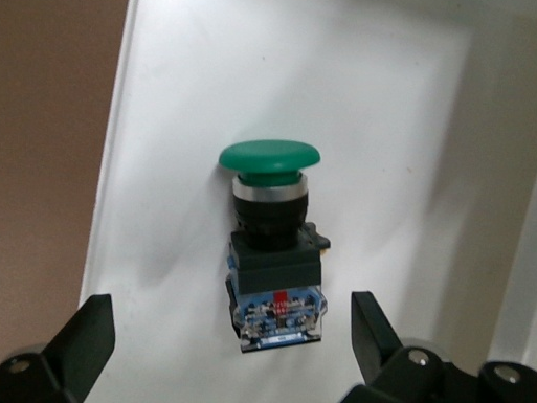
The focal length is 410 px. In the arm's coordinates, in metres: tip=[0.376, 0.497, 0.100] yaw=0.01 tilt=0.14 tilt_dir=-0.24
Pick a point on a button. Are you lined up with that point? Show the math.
Button: at (271, 246)
Spot straight below the gripper: (232, 300)
Error right in the picture ≈ 0.014 m
Error up in the picture ≈ 0.028 m
Picture right, in the arm's axes = (cos(yaw), sin(yaw)) = (cos(0.01), sin(0.01)) = (1.000, 0.010)
Picture up, in the arm's axes = (-sin(yaw), cos(yaw)) = (-0.010, 1.000)
Move = error right * picture right + error up * picture up = 0.014 * (1.000, 0.010) + 0.028 * (-0.010, 1.000) = (0.014, 0.028) m
New position = tip + move = (0.376, 0.497) + (0.014, 0.028) = (0.390, 0.525) m
Length of the move = sqrt(0.014^2 + 0.028^2) = 0.031 m
Lined up (within 0.02 m)? 0.031 >= 0.02, so no
